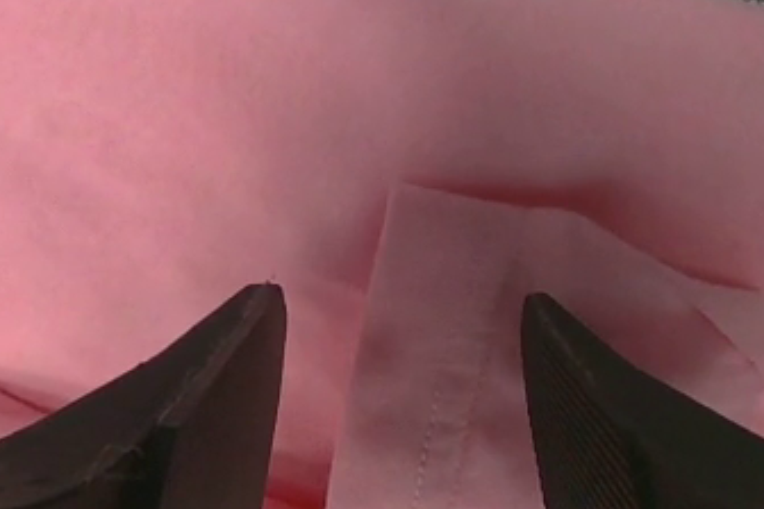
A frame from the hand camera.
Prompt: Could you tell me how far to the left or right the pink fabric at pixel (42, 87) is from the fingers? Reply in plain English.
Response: About 6.1 centimetres to the left, I think.

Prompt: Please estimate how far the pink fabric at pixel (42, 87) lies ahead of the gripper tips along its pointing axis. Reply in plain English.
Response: Close to 3.0 centimetres.

